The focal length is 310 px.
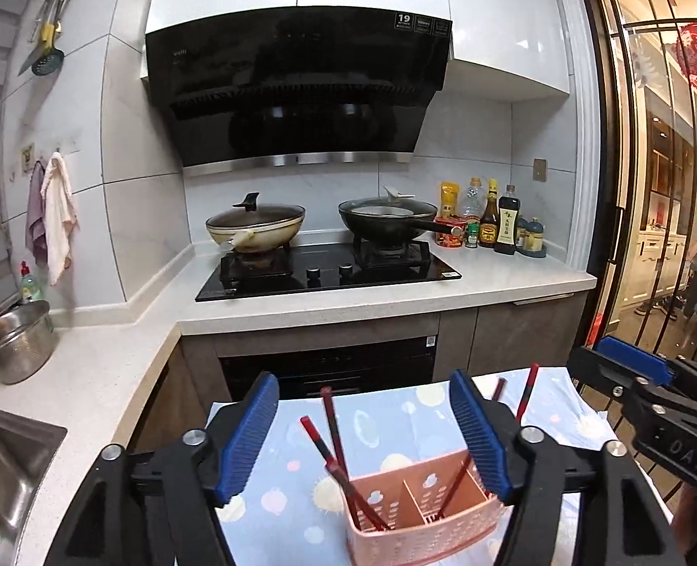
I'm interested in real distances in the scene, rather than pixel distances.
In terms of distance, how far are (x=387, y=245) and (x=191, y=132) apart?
0.80 meters

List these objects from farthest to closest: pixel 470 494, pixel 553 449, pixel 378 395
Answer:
pixel 378 395, pixel 470 494, pixel 553 449

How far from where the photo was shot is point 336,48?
2.271 feet

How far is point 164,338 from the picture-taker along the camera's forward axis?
1.983ft

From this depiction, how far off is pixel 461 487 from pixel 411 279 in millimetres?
650

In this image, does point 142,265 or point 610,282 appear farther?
point 610,282

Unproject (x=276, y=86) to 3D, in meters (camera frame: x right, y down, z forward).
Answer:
(-0.214, -0.571, 0.761)

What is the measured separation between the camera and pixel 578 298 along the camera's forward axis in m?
0.89

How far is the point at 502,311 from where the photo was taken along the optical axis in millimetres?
837

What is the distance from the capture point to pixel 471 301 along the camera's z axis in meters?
0.79

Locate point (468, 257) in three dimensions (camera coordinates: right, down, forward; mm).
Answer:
(432, -93, 1068)

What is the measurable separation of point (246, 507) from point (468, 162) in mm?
1415

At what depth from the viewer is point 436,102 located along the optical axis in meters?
1.13

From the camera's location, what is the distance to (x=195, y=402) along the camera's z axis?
74.2 cm

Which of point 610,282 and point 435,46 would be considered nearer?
point 435,46

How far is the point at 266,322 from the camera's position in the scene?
71.7 cm

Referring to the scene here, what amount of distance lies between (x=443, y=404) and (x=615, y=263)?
2.879 feet

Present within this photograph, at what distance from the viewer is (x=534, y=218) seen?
1.10 metres

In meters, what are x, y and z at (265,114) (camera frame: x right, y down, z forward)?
(-0.286, -0.571, 0.926)

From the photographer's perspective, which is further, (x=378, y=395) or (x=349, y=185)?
(x=349, y=185)

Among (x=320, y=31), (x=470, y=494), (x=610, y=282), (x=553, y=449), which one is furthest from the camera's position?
(x=610, y=282)

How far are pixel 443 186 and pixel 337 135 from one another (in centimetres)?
50.4

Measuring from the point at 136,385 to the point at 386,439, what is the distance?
0.45 metres
